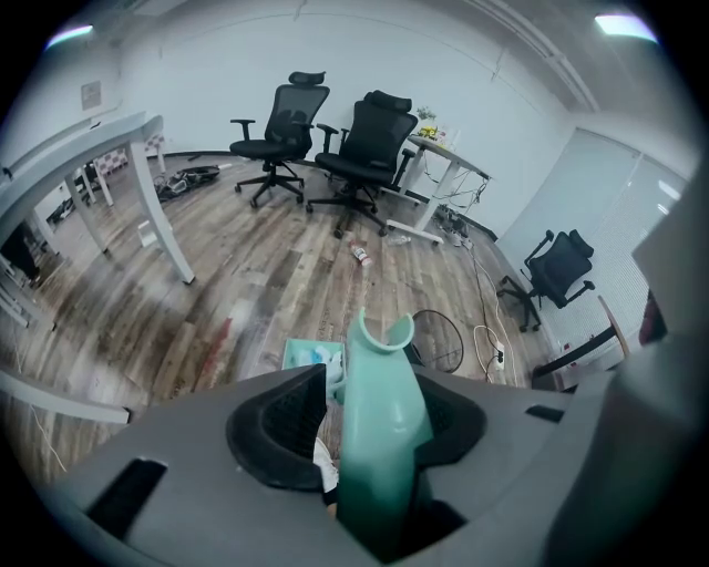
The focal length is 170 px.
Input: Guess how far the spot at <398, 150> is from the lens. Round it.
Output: 110 centimeters.
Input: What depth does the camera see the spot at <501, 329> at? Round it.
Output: 103 centimeters.
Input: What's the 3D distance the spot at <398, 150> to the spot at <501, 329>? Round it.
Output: 162 centimeters.
